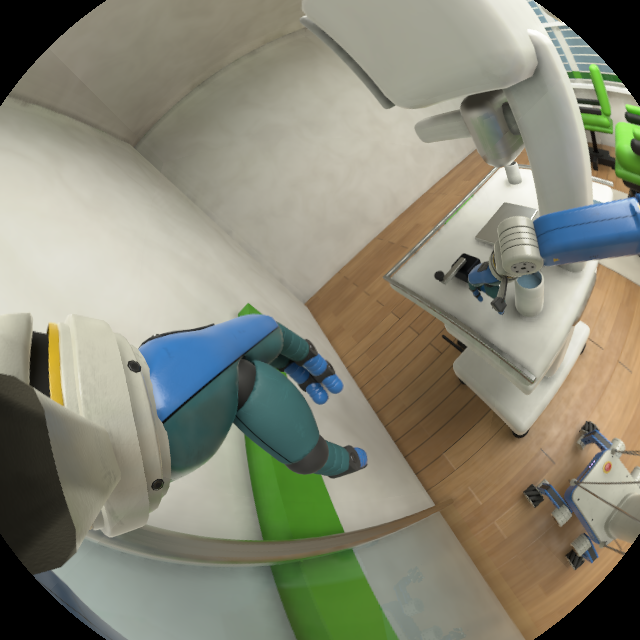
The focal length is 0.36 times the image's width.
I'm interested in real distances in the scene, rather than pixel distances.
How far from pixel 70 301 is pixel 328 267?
110.64 inches

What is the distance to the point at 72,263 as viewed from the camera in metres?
0.27

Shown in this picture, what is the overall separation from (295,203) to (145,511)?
108.82 inches

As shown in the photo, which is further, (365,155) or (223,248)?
(365,155)

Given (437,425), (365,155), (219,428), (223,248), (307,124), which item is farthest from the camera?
(365,155)

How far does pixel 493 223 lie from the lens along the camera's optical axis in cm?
57.1

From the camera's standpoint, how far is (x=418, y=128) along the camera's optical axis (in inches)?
18.62

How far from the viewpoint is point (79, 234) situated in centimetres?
32.2

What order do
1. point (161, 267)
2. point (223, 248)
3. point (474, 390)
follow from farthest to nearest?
1. point (223, 248)
2. point (474, 390)
3. point (161, 267)

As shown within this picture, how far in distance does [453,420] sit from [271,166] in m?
2.81

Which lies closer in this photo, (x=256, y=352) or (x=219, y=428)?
(x=219, y=428)

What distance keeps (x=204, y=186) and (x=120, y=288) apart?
2.26m

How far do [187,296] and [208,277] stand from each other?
0.30 m

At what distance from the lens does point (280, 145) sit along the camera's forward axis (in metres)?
2.03

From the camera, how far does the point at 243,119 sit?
5.749 ft

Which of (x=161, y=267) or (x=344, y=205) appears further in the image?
(x=344, y=205)

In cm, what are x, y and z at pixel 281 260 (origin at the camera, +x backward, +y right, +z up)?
(-268.6, -46.0, 71.1)

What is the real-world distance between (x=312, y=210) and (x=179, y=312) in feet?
7.71

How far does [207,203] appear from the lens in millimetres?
2100

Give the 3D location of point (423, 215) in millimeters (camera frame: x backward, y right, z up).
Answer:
(-2484, 1286, 1299)

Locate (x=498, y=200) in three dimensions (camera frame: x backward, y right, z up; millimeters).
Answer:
(-618, 683, 457)

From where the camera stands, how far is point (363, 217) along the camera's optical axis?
2.73 meters

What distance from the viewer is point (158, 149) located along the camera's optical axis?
5.215 ft
